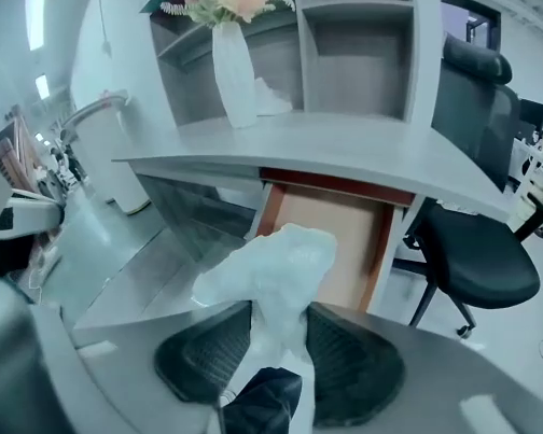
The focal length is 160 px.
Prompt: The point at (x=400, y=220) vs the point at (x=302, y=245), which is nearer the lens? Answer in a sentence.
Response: I'd say the point at (x=302, y=245).

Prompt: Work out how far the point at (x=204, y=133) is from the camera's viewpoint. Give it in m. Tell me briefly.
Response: 0.356 meters or so.

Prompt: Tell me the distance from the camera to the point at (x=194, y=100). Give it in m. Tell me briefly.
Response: Maybe 0.649 meters.

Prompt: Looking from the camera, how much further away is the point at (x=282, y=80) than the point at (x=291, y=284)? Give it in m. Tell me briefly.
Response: Around 0.307 meters, I think.

